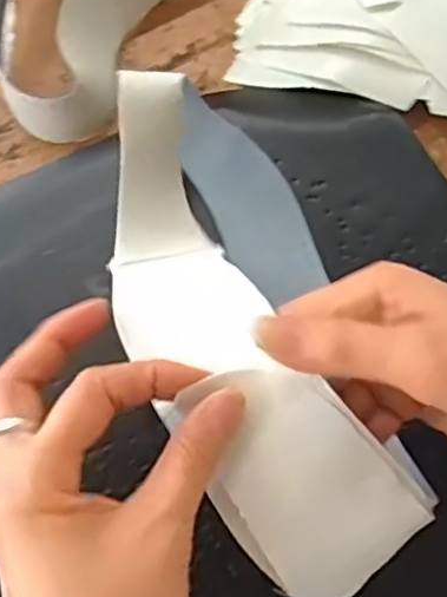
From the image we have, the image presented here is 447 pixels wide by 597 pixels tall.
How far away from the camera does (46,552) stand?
9.32 inches

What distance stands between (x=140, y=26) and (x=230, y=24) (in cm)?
6.1

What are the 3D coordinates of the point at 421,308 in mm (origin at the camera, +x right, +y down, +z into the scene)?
(75, 3, 268)

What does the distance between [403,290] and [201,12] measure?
0.982 feet

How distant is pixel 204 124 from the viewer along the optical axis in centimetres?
40.7

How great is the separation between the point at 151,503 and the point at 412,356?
10.4 centimetres

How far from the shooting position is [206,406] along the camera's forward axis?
0.893ft

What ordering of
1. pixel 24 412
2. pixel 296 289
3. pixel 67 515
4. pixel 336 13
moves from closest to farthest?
pixel 67 515, pixel 24 412, pixel 296 289, pixel 336 13

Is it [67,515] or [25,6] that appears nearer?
[67,515]

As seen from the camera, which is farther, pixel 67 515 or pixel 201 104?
pixel 201 104

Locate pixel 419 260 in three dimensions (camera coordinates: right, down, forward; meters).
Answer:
(0.111, -0.022, 0.400)

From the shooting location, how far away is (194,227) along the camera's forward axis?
387 mm

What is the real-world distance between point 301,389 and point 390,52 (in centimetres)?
26.0

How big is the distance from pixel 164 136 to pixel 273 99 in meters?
0.10

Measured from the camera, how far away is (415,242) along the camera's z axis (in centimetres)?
40.0

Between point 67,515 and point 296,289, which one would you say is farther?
point 296,289

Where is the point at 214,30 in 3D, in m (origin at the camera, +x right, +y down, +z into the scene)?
(-0.006, -0.184, 0.479)

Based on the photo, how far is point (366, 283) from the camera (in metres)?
0.28

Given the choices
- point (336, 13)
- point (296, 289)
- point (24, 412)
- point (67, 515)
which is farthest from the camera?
point (336, 13)

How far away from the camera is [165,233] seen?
0.37 metres

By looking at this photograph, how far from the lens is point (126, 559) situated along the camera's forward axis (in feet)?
0.80

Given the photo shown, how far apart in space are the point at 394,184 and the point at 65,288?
196mm

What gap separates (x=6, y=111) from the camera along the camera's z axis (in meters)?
0.46
